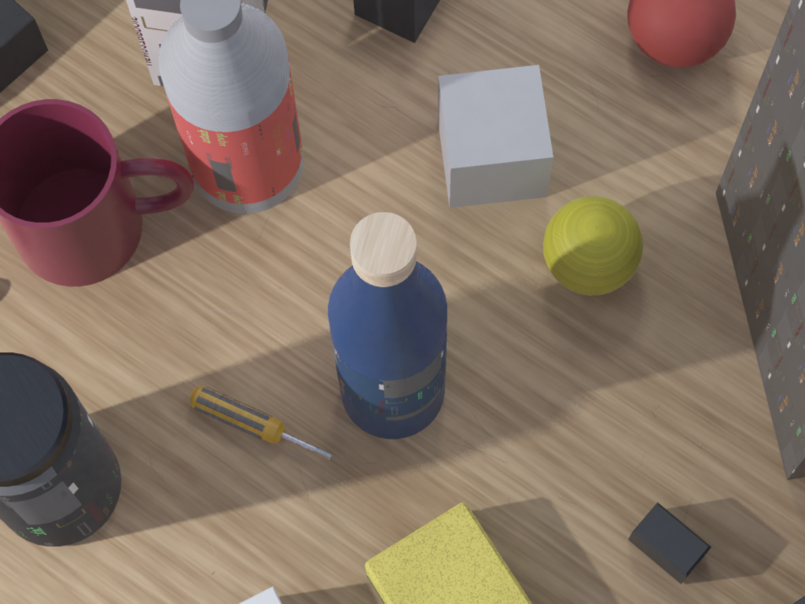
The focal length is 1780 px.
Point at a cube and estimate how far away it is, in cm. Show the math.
Location: (494, 136)
Opposite edges: (488, 71), (502, 201)
Size in the image = sqrt((502 - 488)^2 + (201 - 71)^2) = 131 px
Physical size: about 7.9 cm
Depth = focal length * physical size / size in the image = 1780 * 7.9 / 131 = 107.3 cm
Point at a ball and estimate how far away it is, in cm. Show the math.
Location: (593, 245)
Opposite edges: (558, 210), (627, 280)
Size in the image = sqrt((627 - 558)^2 + (280 - 210)^2) = 98 px
Physical size: about 5.5 cm
Depth = focal length * physical size / size in the image = 1780 * 5.5 / 98 = 99.9 cm
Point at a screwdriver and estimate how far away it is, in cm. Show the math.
Location: (246, 418)
Opposite edges: (192, 394), (332, 457)
Size in the image = sqrt((332 - 192)^2 + (457 - 394)^2) = 154 px
Physical size: about 8.7 cm
Depth = focal length * physical size / size in the image = 1780 * 8.7 / 154 = 100.6 cm
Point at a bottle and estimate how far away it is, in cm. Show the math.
Location: (388, 331)
Opposite edges: (329, 325), (446, 325)
Size in the image = 446 - 329 = 117 px
Physical size: about 5.8 cm
Depth = focal length * physical size / size in the image = 1780 * 5.8 / 117 = 88.2 cm
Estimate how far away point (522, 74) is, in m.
1.022
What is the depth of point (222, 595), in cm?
98.4
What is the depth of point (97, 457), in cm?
92.9
